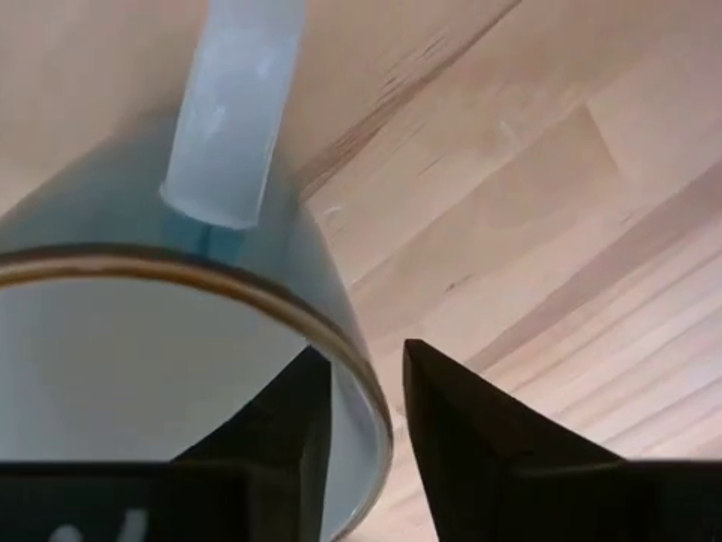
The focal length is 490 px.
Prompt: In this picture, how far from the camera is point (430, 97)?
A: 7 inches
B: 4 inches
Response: A

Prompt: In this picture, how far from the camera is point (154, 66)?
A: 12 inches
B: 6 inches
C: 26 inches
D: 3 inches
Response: B

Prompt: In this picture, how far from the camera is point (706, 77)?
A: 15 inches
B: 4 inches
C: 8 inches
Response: C

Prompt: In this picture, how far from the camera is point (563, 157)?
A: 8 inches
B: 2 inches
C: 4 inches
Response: A

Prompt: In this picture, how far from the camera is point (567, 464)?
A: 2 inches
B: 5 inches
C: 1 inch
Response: A

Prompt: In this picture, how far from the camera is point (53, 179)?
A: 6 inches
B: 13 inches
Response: A

